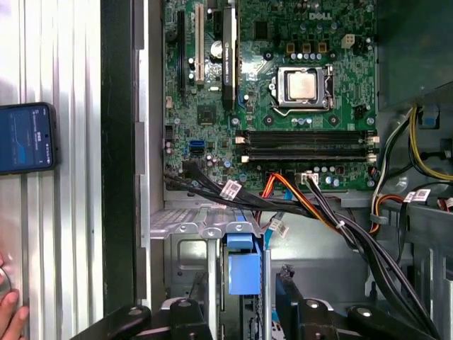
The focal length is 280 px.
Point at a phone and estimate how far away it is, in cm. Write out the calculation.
Pixel: (27, 124)
Endpoints: (27, 103), (28, 172)
Size in pixels = √((28 - 27)² + (172 - 103)²) = 69 px
True size ≈ 8.0 cm
Distance = focal length · true size / size in pixels = 280 · 8.0 / 69 = 32.5 cm
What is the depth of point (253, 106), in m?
0.322
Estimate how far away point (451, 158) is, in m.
0.332
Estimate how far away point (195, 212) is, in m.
0.281
